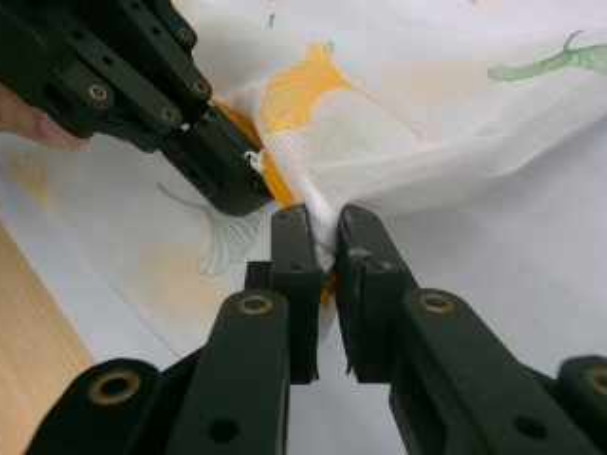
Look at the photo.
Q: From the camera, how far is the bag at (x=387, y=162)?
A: 13.0 cm
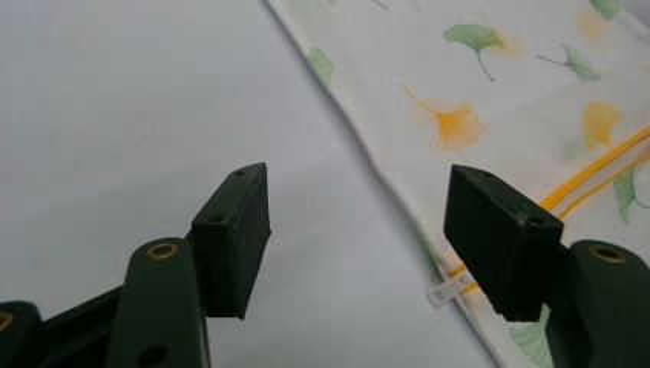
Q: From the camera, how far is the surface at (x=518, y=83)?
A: 26.2 cm
